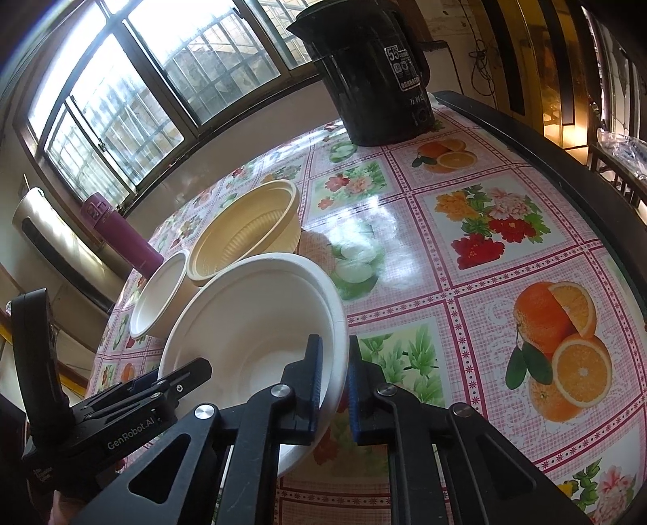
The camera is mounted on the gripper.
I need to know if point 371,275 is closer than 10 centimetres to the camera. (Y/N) N
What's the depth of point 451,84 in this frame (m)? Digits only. 0.827
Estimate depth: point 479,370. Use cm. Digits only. 11.3
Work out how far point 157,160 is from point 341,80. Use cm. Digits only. 153.4
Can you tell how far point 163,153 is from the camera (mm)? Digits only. 1164
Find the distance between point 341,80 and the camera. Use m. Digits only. 0.268
